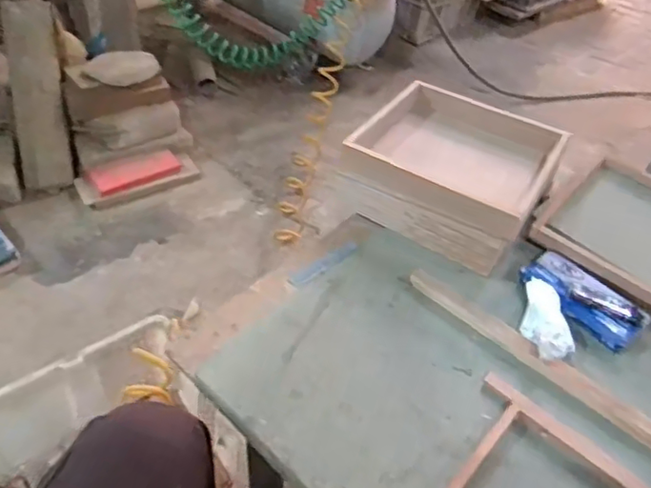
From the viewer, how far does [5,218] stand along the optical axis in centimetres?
138.3

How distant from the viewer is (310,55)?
1936 mm

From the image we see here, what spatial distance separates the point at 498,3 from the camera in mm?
2416

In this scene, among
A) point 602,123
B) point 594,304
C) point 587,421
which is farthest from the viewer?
point 602,123

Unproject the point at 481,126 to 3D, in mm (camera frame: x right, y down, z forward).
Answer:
(224, -170, 819)

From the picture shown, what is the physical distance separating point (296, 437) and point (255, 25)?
6.736ft

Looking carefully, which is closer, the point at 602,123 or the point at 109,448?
the point at 109,448

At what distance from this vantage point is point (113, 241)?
1365mm

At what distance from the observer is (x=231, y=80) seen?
193.3 cm

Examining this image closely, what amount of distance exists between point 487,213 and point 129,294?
843 millimetres

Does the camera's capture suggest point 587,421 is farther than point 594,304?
No

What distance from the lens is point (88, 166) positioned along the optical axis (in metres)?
1.486

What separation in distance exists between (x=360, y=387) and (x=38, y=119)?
123.2 centimetres

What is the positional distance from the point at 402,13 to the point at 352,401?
6.464 ft

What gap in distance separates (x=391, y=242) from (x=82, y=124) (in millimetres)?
1063

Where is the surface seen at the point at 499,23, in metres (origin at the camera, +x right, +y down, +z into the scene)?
(0.781, -0.992, 2.521)

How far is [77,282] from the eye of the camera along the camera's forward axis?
124.6cm

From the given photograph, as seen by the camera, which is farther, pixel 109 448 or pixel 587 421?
pixel 587 421

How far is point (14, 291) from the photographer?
1207mm

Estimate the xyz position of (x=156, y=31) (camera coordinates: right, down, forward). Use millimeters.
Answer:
(-705, -890, 2351)

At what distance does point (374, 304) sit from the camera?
642mm

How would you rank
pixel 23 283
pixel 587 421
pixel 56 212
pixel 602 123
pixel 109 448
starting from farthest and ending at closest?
pixel 602 123 > pixel 56 212 > pixel 23 283 > pixel 587 421 > pixel 109 448

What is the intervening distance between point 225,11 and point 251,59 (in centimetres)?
87.1
